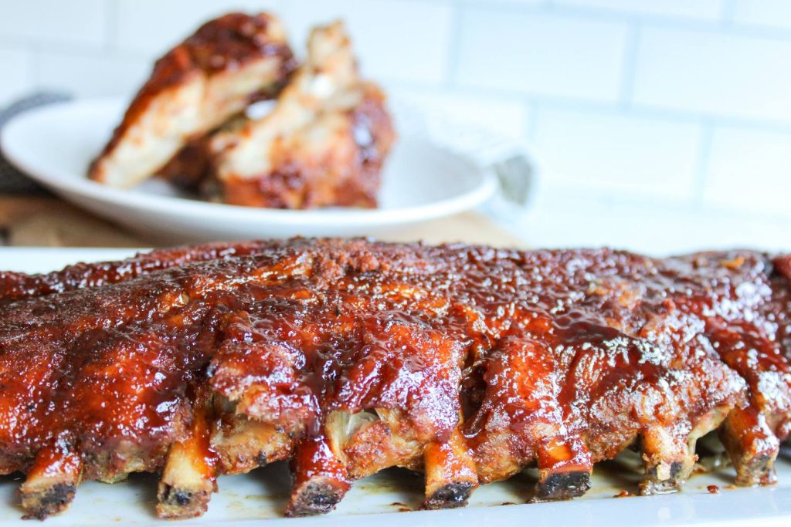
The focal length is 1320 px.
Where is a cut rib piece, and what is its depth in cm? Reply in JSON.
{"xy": [195, 93], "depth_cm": 53.3}
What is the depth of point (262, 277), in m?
0.38
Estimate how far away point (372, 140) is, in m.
0.57
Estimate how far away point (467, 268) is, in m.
0.40
